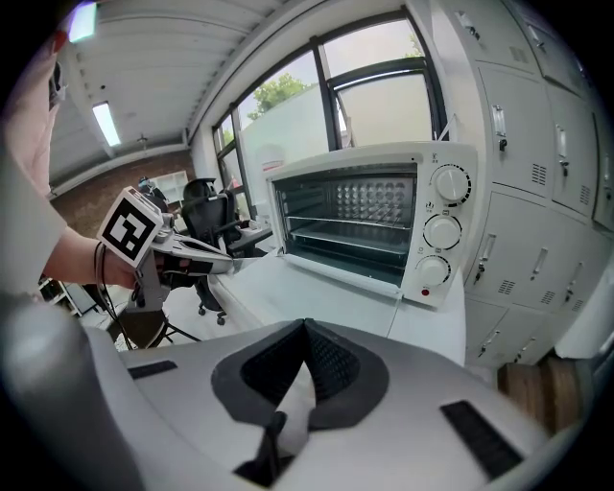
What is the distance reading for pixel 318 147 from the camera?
1279 millimetres

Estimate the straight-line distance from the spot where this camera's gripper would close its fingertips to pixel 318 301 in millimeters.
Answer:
210

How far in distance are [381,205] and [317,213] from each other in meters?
0.217

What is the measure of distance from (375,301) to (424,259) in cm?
13.4

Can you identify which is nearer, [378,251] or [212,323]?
[378,251]

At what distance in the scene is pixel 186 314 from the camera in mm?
1156

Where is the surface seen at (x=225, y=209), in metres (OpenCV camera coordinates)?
(-0.766, -0.374, 1.261)

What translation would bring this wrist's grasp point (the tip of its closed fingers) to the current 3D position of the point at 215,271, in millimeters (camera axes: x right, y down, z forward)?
(-136, -16, 99)

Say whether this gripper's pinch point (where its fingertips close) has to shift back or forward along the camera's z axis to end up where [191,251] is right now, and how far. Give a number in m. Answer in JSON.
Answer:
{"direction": "forward", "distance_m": 0.069}

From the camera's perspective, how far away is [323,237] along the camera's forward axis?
361 millimetres

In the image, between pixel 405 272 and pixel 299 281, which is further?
pixel 299 281

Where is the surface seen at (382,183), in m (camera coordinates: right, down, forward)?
(0.227, -0.194, 0.384)

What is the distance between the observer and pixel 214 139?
7.556 ft

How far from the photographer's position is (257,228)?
2.256 metres

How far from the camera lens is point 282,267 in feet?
1.475

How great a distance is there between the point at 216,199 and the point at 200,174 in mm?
2710

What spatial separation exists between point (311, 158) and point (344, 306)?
0.966ft

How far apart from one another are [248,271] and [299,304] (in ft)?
0.755

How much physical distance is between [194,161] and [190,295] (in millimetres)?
3269

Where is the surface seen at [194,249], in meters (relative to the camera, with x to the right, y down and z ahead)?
(-0.164, 0.002, 0.183)

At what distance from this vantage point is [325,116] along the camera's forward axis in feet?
3.373

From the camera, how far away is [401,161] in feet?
0.532

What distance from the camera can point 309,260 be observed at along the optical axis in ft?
1.248

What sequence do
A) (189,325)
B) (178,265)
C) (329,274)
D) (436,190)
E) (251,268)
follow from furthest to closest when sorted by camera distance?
(189,325), (251,268), (329,274), (178,265), (436,190)

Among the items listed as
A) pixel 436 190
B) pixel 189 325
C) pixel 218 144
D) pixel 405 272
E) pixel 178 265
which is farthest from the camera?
pixel 218 144

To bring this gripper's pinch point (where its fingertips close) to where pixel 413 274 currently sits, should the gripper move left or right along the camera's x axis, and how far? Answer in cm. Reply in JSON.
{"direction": "right", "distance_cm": 18.4}

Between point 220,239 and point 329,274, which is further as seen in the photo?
point 220,239
